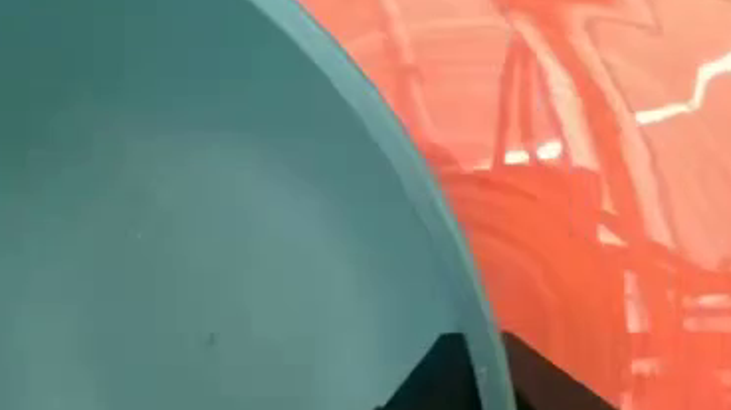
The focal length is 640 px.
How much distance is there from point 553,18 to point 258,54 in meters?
0.072

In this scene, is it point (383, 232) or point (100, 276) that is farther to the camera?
point (100, 276)

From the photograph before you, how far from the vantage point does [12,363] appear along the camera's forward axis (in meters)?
0.137

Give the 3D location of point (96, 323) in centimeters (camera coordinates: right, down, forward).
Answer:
(-5.6, 2.5, 13.6)

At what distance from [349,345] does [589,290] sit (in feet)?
0.188

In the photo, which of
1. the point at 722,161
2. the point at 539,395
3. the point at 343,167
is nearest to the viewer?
the point at 539,395

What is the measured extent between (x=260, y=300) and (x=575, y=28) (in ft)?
0.298

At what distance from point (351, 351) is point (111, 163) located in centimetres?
6.0

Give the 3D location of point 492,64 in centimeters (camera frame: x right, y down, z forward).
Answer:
(2.9, -3.2, 14.7)

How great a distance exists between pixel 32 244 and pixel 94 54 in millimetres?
44

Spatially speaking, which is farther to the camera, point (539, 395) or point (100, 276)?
point (100, 276)

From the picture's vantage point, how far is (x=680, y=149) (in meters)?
0.136

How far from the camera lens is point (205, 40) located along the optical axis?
110mm

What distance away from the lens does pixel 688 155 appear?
0.136m

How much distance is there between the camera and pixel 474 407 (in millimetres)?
79

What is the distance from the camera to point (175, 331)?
13.2 cm

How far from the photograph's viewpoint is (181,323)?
132 mm

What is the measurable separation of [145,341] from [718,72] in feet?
0.439

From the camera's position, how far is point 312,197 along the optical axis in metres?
0.120

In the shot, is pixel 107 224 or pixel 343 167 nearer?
pixel 343 167

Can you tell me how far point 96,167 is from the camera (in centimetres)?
13.1

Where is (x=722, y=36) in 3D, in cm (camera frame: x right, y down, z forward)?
(7.6, -3.6, 13.3)

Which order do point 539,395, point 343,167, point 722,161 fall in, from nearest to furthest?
point 539,395 < point 343,167 < point 722,161
